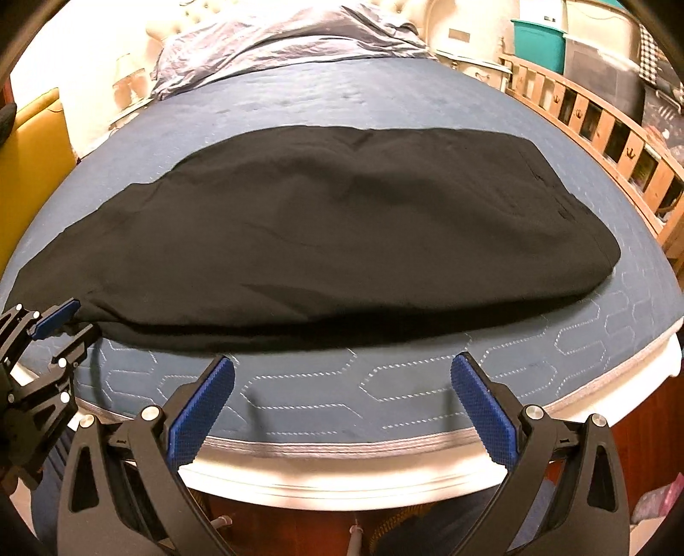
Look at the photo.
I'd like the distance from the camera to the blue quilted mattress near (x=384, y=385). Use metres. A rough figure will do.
It's about 0.13 metres away.
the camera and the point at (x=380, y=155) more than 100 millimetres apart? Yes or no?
Yes
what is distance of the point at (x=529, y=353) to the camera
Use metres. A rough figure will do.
Somewhere near 0.13 metres.
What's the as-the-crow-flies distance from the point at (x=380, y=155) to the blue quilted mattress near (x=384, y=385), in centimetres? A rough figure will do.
Just about 20 centimetres.
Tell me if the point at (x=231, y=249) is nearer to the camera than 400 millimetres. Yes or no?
Yes
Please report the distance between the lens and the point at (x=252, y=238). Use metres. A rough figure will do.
The point at (x=252, y=238) sits about 0.18 metres away.
